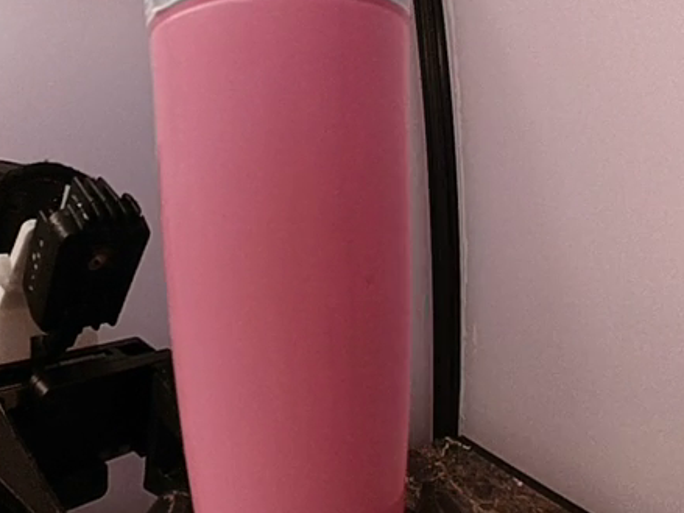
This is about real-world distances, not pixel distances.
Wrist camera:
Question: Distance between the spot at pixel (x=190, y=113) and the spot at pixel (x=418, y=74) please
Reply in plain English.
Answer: The distance from the spot at pixel (x=190, y=113) to the spot at pixel (x=418, y=74) is 69.9 cm.

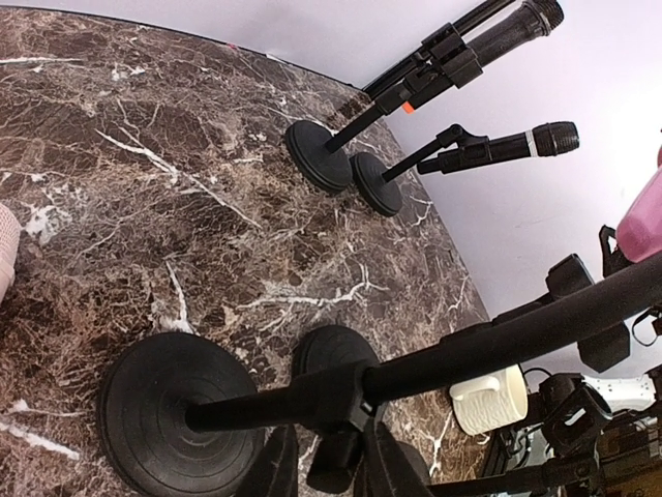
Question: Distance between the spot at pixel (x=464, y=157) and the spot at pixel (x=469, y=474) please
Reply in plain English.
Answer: The distance from the spot at pixel (x=464, y=157) to the spot at pixel (x=469, y=474) is 43.6 cm.

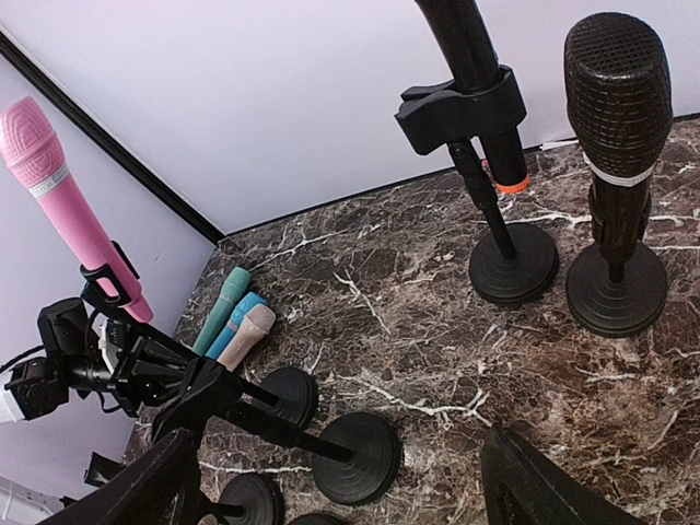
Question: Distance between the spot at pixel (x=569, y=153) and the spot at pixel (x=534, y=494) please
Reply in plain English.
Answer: The distance from the spot at pixel (x=569, y=153) to the spot at pixel (x=534, y=494) is 51.3 cm.

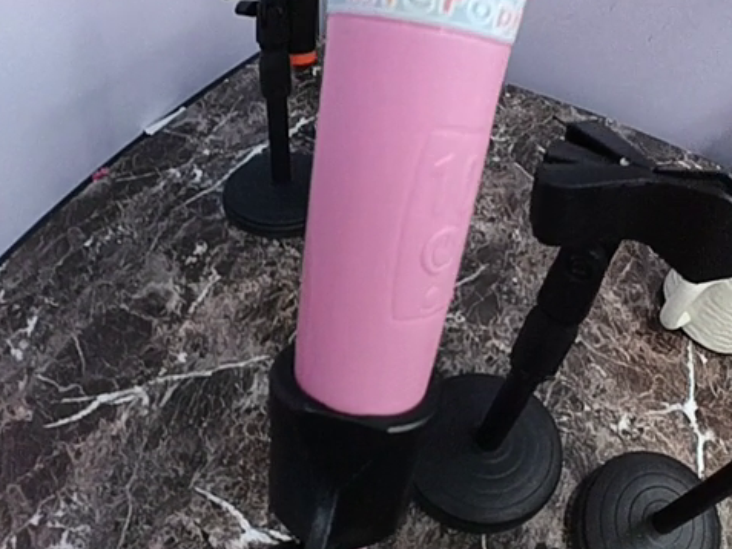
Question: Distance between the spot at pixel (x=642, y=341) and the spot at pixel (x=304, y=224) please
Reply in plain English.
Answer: The distance from the spot at pixel (x=642, y=341) to the spot at pixel (x=304, y=224) is 29.8 cm.

